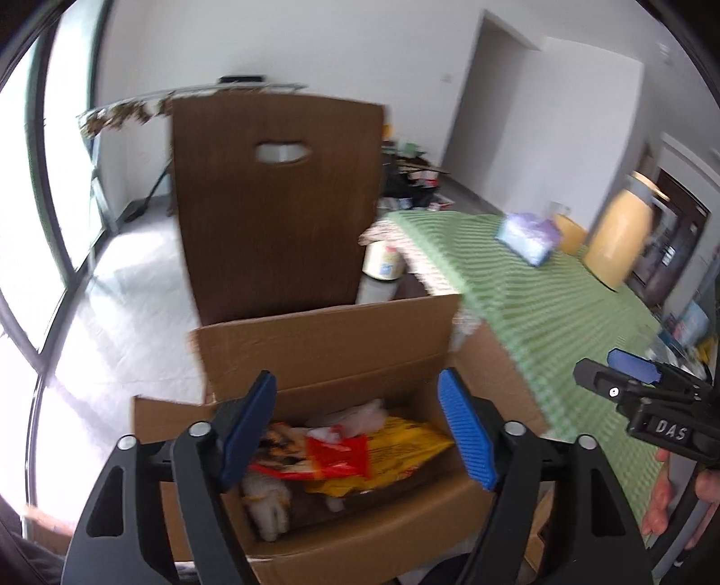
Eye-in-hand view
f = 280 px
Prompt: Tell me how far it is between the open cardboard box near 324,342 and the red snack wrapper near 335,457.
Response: approx. 5.5 in

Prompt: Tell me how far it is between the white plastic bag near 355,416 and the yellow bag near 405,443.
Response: approx. 3.2 in

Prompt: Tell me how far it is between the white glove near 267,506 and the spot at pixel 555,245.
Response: approx. 23.9 in

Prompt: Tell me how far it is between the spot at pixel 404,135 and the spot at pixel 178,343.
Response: approx. 96.4 in

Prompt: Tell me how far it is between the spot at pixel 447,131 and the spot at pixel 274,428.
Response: approx. 116.7 in

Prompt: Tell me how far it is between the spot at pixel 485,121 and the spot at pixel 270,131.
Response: approx. 150.9 in

